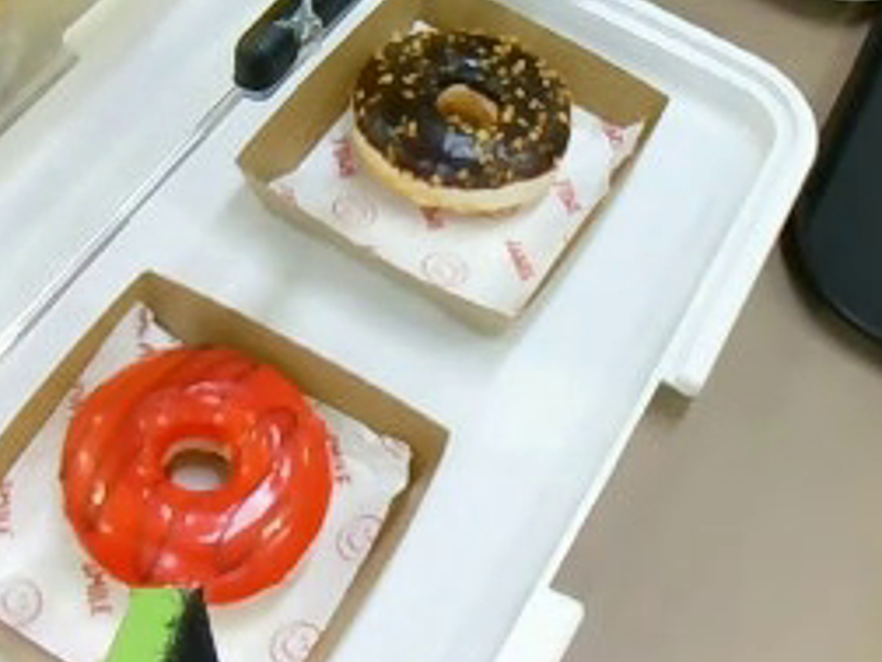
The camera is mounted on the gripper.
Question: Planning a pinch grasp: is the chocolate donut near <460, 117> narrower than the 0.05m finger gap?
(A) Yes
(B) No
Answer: B

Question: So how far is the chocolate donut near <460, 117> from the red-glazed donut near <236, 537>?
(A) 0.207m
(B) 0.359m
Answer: A

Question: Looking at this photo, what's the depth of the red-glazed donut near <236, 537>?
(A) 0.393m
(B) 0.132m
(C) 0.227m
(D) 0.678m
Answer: A

